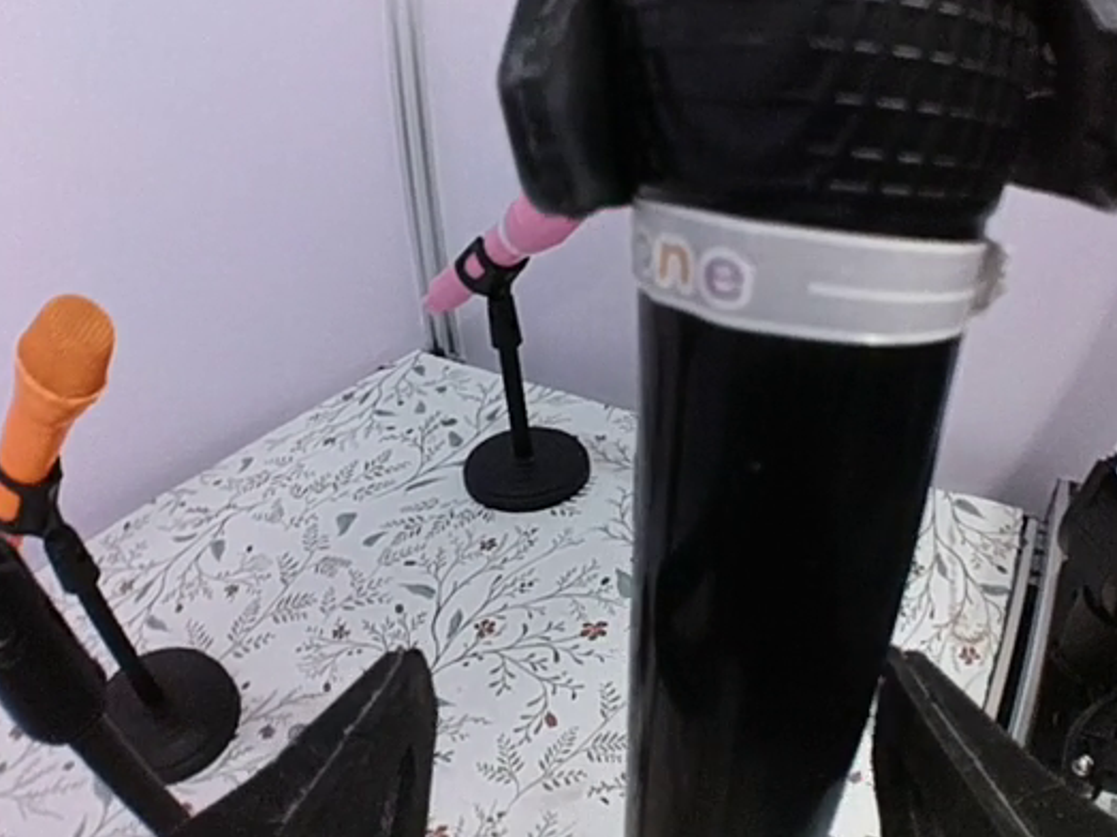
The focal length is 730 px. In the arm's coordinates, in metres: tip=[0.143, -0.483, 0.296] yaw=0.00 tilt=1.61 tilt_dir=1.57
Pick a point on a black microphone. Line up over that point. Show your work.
Black microphone: pixel (795, 547)
Spot straight below the gripper: (651, 691)
Offset right in the picture ≈ 0.015 m
Offset up in the picture ≈ -0.010 m (measured in the arm's xy plane; from this camera angle, the point appears above the landing spot)
Picture right, in the arm's axes = (cos(yaw), sin(yaw)) = (cos(0.00), sin(0.00)) = (1.000, 0.000)
Picture up, in the arm's axes = (-sin(yaw), cos(yaw)) = (0.000, 1.000)
Move = offset right * picture right + offset up * picture up = 0.015 * (1.000, 0.000) + (-0.010) * (0.000, 1.000) = (0.015, -0.010) m
Goal = tip + move = (0.143, -0.483) + (0.015, -0.010) = (0.158, -0.493) m
Length of the move = sqrt(0.015^2 + (-0.010)^2) = 0.018 m
Already lined up (within 0.02 m)? 0.018 < 0.02, so yes
